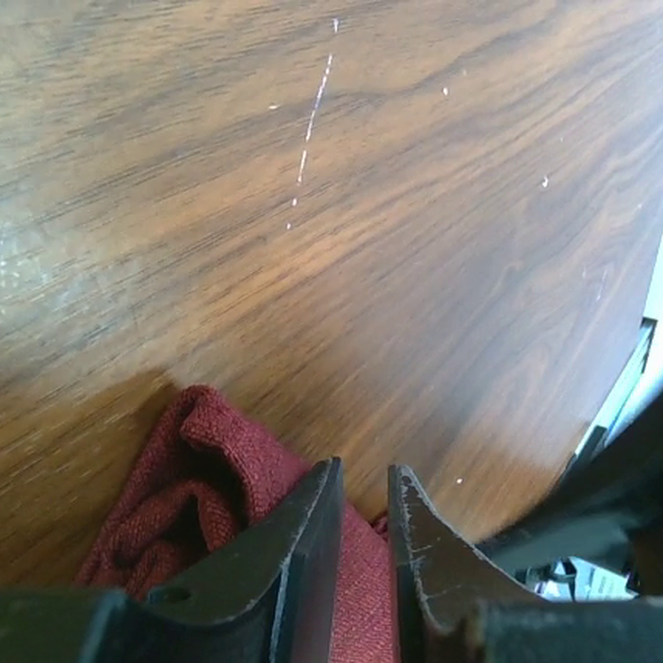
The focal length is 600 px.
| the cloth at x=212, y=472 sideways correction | left: 3.0 centimetres |
